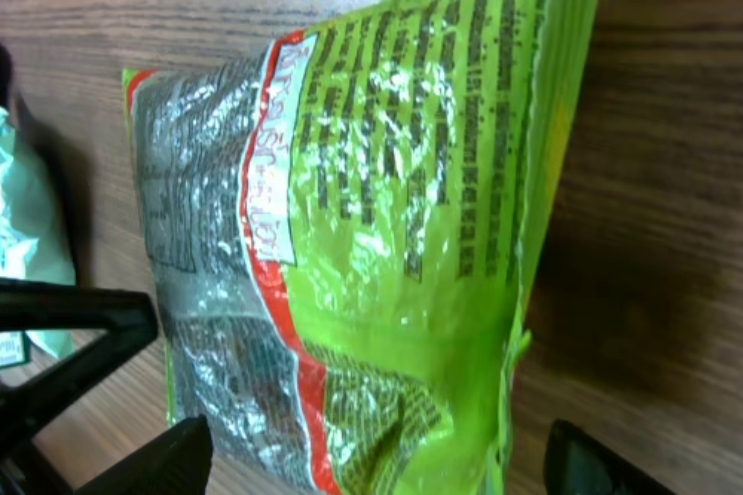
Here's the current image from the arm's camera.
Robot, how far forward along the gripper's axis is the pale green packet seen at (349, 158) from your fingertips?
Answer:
About 0.9 cm
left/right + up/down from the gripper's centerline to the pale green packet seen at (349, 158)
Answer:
Left 0.4 cm, up 5.4 cm
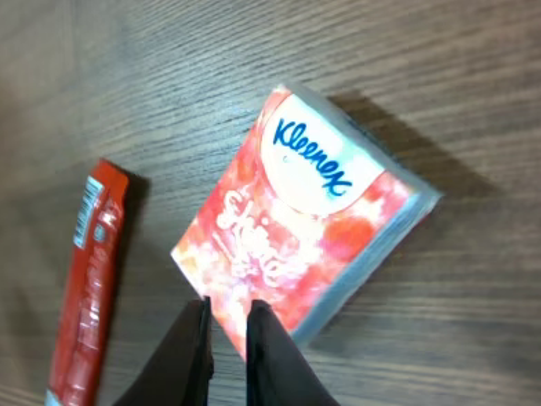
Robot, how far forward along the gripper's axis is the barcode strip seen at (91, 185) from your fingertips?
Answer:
About 12.3 cm
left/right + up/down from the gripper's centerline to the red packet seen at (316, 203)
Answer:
Right 2.4 cm, up 0.8 cm
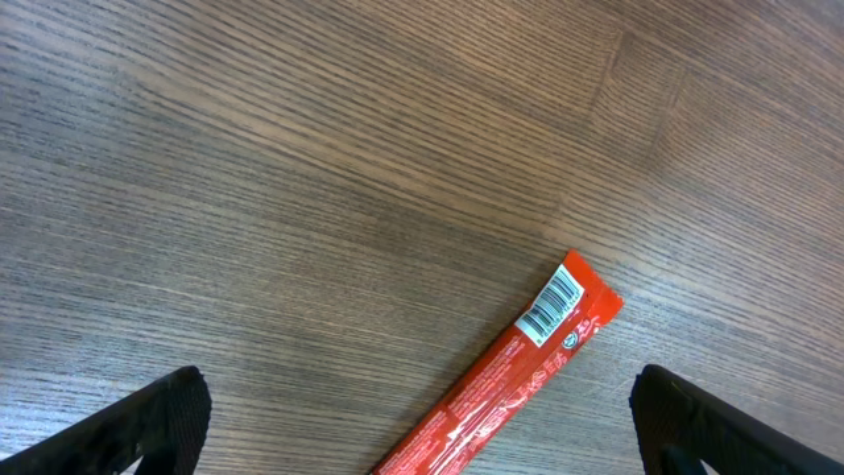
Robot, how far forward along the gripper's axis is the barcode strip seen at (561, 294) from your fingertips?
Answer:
About 7.8 cm
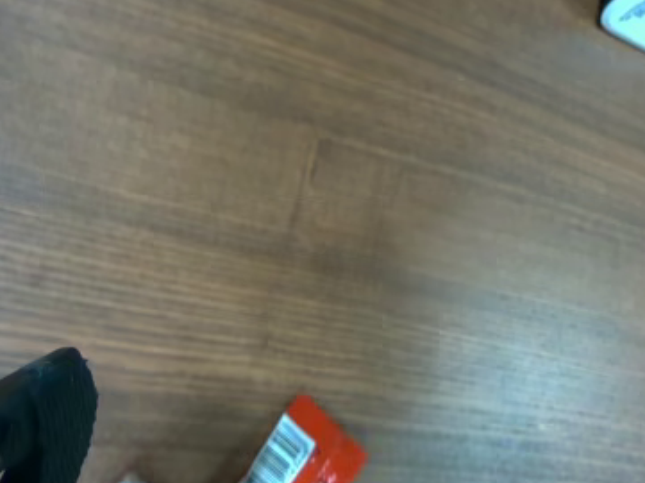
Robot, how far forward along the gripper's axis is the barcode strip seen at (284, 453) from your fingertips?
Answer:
About 6.3 cm
